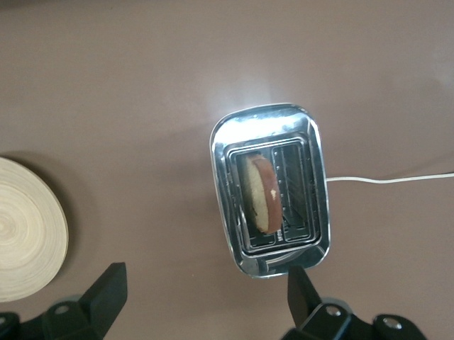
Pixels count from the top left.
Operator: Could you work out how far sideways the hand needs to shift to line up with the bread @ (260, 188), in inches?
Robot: Relative to the jaws, the side-to-side position of the bread @ (260, 188) is 2.1 inches to the right.
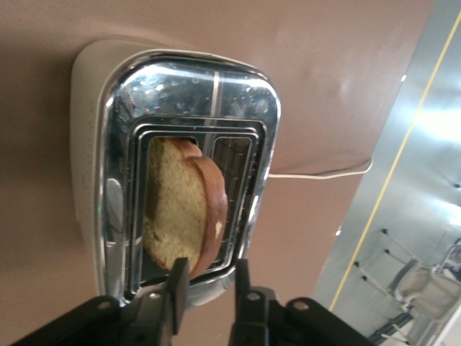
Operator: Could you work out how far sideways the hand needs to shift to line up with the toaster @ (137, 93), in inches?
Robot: Relative to the jaws, the side-to-side position of the toaster @ (137, 93) is 2.0 inches to the left.
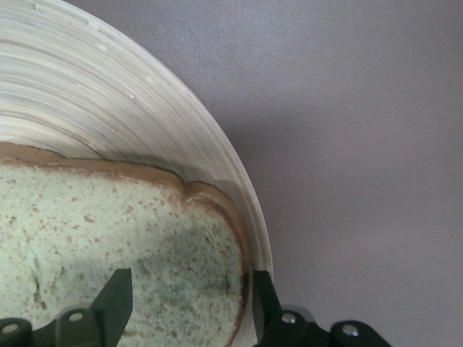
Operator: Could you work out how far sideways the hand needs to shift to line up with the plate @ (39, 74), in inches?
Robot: Relative to the jaws, the side-to-side position of the plate @ (39, 74) is 2.9 inches to the left.
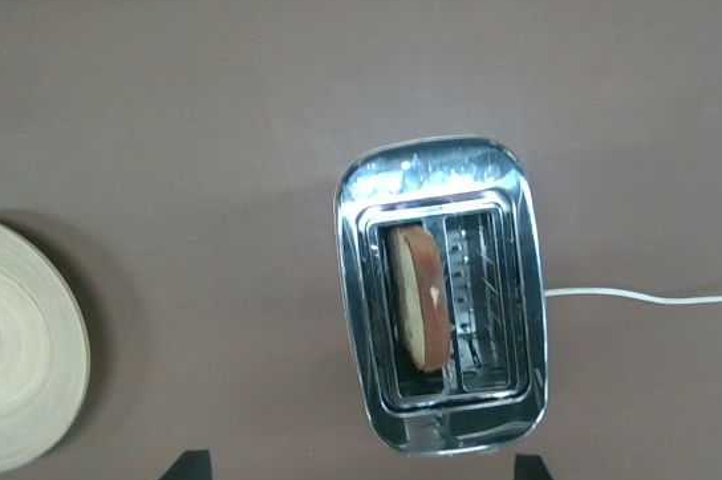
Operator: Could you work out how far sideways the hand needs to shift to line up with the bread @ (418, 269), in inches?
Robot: Relative to the jaws, the side-to-side position of the bread @ (418, 269) is 0.9 inches to the right.
